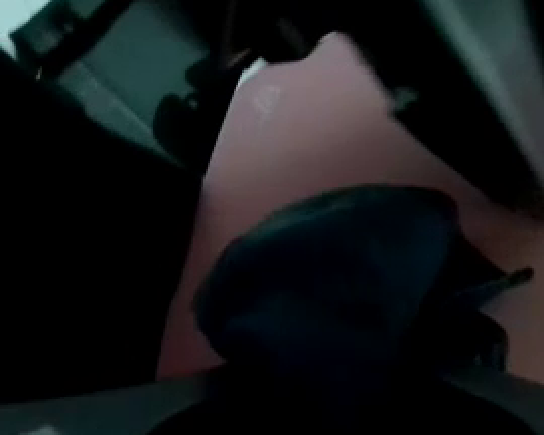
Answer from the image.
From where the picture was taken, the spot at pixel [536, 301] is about 3.1 inches away.
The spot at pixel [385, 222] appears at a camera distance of 3.8 inches.
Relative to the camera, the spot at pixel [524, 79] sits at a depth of 1.8 inches.
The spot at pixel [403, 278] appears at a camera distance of 3.6 inches.
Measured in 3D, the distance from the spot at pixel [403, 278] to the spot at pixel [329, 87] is 7.0 inches.
